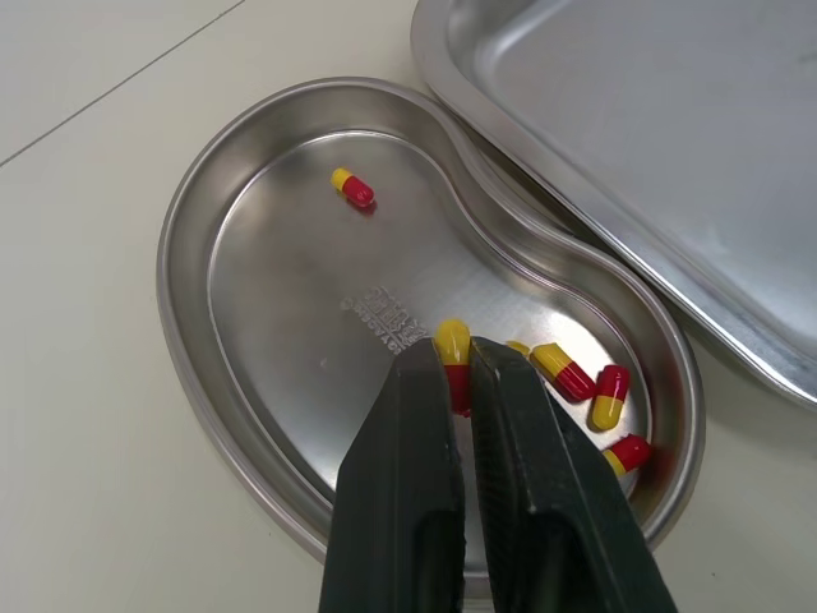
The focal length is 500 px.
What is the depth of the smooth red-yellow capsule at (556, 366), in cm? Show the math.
True size ≈ 2.1 cm
Opposite edges: (536, 346), (588, 398)
Size in pixels = √((588 - 536)² + (398 - 346)²) = 74 px
Distance = focal length × true size / size in pixels = 500 × 2.1 / 74 = 14.2 cm
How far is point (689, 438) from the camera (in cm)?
12.5
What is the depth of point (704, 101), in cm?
18.2
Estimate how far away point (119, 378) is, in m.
0.174
